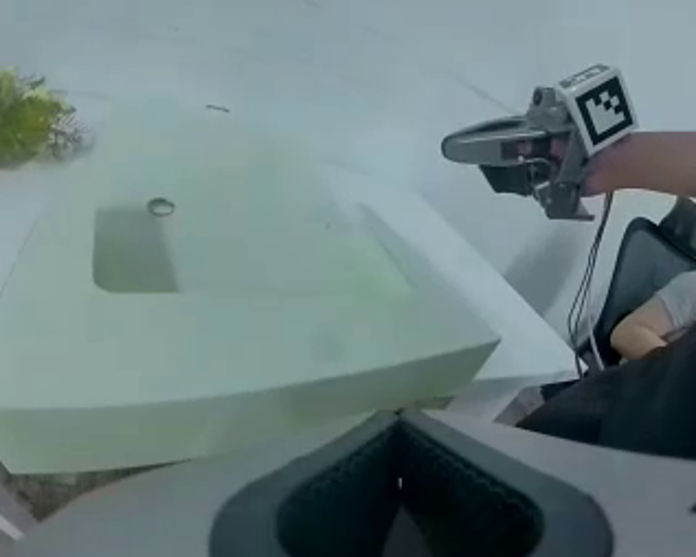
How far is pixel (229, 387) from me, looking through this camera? Approx. 14.6cm.
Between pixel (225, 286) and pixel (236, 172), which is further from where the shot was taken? Pixel (236, 172).
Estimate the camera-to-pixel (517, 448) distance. Approx. 7.5cm.
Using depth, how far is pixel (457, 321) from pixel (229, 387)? Approx. 18.0cm.
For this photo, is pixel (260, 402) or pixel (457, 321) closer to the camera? Pixel (260, 402).
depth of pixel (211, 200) Approx. 36.7cm.
